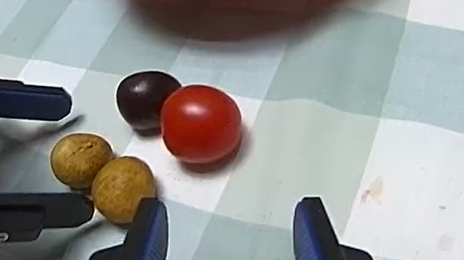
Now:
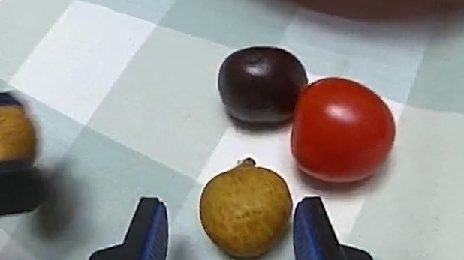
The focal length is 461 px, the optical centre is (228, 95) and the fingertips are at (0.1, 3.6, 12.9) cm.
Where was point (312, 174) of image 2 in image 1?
[180, 160]
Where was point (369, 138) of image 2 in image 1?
[217, 126]
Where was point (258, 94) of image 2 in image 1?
[143, 107]
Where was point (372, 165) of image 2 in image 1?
[224, 148]
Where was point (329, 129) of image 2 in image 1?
[185, 123]
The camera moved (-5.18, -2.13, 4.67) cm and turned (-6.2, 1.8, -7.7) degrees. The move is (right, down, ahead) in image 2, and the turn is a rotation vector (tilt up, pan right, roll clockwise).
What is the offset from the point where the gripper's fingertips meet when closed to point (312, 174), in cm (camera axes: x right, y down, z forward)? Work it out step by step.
Match in image 1: (180, 160)
Lens distortion: small
Corrected for the turn = (180, 160) rotated by (6.2, -1.8, 7.7) degrees = (161, 102)
Shift in x = 161 - 312 = -151 px
Pixels from centre = 161 - 228 = -67 px
Depth = (focal length · move right - pixels from centre · move ahead) / shift = (461 · (-5.18) - (-67) · 4.67) / (-151) = (-2387.98 - (-312.89)) / (-151) = -2075.09 / (-151) = 13.7 cm
Right of the camera = (x - centre x) · depth / focal length = (312 - 228) · 13.7 / 461 = 2.5 cm
Down from the camera = (y - centre y) · depth / focal length = (174 - 95) · 13.7 / 461 = 2.3 cm
From the fingertips = (right, down, depth) - fingertips = (2.5, 2.3, 13.7) - (0.1, 3.6, 12.9) = (2.4, -1.3, 0.8) cm
Between the fingers? maybe
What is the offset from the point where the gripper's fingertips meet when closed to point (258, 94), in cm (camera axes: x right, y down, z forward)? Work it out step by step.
Match in image 1: (143, 107)
Lens distortion: small
Corrected for the turn = (143, 107) rotated by (6.2, -1.8, 7.7) degrees = (130, 44)
Shift in x = 130 - 258 = -128 px
Pixels from centre = 130 - 228 = -98 px
Depth = (focal length · move right - pixels from centre · move ahead) / shift = (461 · (-5.18) - (-98) · 4.67) / (-128) = (-2387.98 - (-457.66)) / (-128) = -1930.32 / (-128) = 15.1 cm
Right of the camera = (x - centre x) · depth / focal length = (258 - 228) · 15.1 / 461 = 1.0 cm
Down from the camera = (y - centre y) · depth / focal length = (94 - 95) · 15.1 / 461 = 0.0 cm
From the fingertips = (right, down, depth) - fingertips = (1.0, 0.0, 15.1) - (0.1, 3.6, 12.9) = (0.9, -3.6, 2.2) cm
Between the fingers? no
